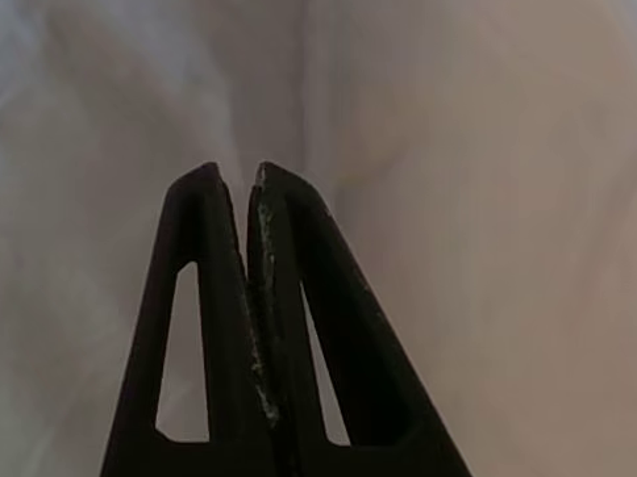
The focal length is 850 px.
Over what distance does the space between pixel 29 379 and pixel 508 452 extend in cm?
21.5

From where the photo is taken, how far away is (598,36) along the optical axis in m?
0.45

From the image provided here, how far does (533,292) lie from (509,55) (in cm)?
12.8

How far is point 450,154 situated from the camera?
43.6cm

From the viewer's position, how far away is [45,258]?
0.888ft

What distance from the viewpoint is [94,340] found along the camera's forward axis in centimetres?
26.2

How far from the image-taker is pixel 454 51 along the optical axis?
1.502ft

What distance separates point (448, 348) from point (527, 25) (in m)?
0.18

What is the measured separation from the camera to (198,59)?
31.3 cm

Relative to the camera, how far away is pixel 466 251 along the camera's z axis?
0.41 metres

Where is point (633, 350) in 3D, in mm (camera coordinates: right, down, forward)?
(133, 48, 390)

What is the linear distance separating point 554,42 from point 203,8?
20.8 cm

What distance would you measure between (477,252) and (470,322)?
3.4cm

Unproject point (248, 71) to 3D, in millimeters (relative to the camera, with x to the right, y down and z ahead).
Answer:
(-28, -65, 326)

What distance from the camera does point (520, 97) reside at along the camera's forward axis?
44.3 cm

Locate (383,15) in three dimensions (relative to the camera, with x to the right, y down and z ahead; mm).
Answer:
(33, -123, 473)

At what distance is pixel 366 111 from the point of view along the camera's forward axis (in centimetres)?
45.1

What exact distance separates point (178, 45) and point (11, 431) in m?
0.15
